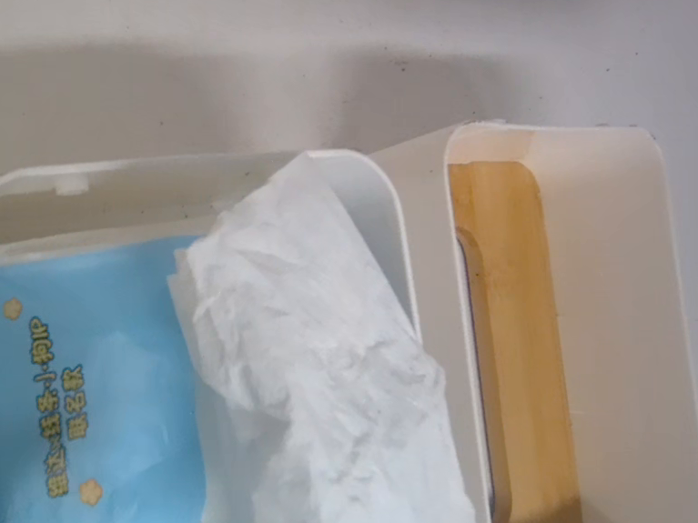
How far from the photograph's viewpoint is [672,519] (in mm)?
293

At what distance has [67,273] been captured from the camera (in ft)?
0.388

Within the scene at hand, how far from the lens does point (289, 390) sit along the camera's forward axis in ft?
0.431

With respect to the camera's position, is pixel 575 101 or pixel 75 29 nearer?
pixel 75 29

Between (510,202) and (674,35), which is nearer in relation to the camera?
(510,202)

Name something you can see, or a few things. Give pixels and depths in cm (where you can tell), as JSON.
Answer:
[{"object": "tub", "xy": [69, 177]}, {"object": "pack", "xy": [96, 441], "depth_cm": 11.9}]

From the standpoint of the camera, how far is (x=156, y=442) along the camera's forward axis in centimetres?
12.8

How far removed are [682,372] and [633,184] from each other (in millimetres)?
71

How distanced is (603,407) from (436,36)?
16.8 cm

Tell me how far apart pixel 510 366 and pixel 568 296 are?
44mm

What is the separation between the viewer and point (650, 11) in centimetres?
41.5

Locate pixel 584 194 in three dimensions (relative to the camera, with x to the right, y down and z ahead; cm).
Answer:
(9.3, -2.7, 31.0)

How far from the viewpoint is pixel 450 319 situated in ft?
0.676

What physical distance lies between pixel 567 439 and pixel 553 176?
11.2cm

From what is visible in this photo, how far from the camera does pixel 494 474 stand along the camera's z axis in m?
0.291

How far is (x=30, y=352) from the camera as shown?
0.112m

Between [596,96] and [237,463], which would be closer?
[237,463]

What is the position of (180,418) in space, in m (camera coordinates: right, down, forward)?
(-0.037, 0.033, 0.131)
